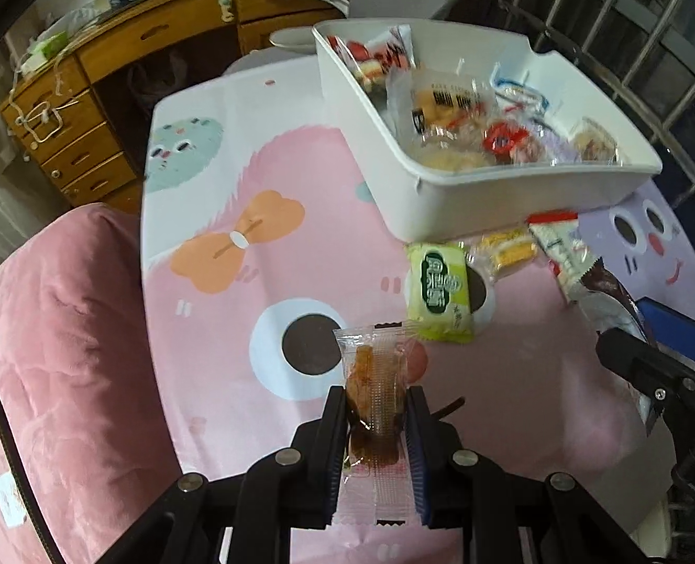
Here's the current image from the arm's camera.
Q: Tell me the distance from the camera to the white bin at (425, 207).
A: 0.186 meters
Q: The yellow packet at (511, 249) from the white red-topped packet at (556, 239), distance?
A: 0.049 meters
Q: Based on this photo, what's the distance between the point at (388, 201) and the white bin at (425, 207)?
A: 0.039 meters
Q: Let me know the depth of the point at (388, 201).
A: 0.218 meters
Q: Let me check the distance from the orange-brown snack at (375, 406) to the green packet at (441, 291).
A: 0.115 meters
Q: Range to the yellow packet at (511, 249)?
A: 0.220 meters
